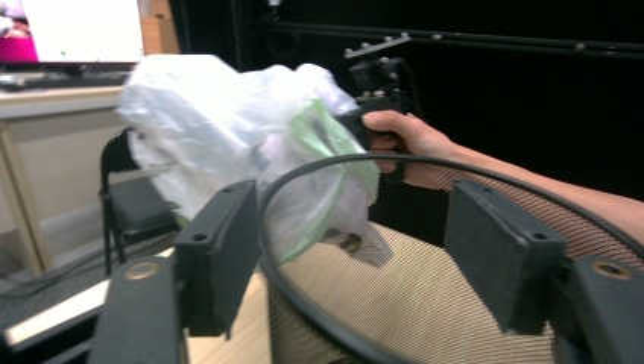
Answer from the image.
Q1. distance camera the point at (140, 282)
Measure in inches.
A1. 2.5 inches

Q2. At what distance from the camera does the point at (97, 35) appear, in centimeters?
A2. 159.1 centimeters

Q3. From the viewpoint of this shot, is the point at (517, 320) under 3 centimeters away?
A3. No

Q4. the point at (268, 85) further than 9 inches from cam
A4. Yes

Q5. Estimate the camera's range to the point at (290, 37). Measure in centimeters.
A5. 151.9 centimeters

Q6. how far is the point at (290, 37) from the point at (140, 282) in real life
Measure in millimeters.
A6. 1615 millimeters

